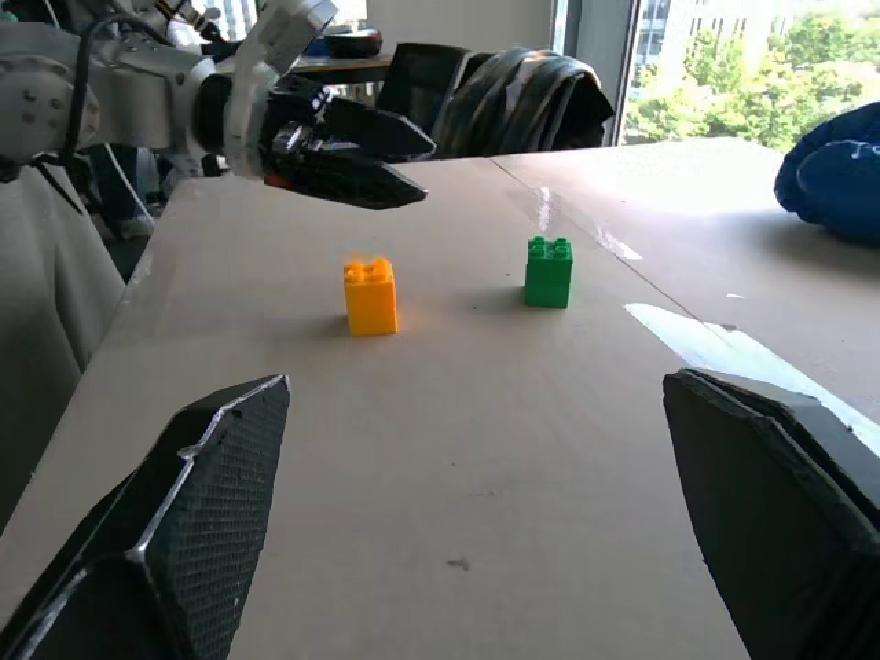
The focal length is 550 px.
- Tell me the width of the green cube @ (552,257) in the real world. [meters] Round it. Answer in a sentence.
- Edge to edge, the green cube @ (552,257) spans 0.03 meters.
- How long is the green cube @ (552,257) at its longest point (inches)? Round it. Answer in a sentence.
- The real-world length of the green cube @ (552,257) comes to approximately 2 inches.
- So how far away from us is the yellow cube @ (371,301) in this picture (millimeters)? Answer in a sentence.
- In camera coordinates, the yellow cube @ (371,301) has a depth of 343 millimeters.
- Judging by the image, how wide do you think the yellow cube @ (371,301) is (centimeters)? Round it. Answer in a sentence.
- To grasp the yellow cube @ (371,301), the gripper must open about 3 centimeters.
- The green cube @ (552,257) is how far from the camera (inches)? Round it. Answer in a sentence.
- The estimated depth of the green cube @ (552,257) from the camera is 14 inches.
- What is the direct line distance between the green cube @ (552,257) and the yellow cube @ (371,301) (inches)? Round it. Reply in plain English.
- Straight-line distance, the green cube @ (552,257) to the yellow cube @ (371,301): 5 inches.
